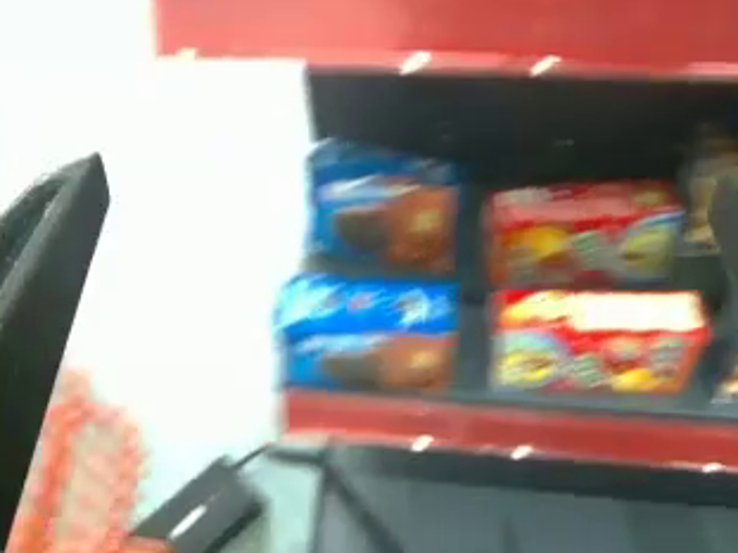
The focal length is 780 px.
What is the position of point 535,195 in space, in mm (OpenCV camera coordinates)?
(122, -60, 572)

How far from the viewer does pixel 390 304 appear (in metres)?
0.526

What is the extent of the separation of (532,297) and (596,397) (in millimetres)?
93

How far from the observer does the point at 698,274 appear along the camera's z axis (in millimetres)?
604

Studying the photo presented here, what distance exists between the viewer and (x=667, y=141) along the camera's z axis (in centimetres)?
55.2

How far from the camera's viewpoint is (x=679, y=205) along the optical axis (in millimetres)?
566

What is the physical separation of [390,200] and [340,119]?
2.76 inches

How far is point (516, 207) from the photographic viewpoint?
1.862ft

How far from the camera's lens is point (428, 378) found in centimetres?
55.9

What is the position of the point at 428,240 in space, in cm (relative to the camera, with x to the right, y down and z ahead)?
(4.6, -2.8, 60.2)

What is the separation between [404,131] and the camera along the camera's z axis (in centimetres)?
56.7

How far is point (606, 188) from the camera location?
57.0cm

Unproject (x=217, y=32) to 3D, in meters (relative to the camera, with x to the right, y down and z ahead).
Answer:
(-0.061, -0.099, 0.307)

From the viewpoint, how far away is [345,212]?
587 millimetres
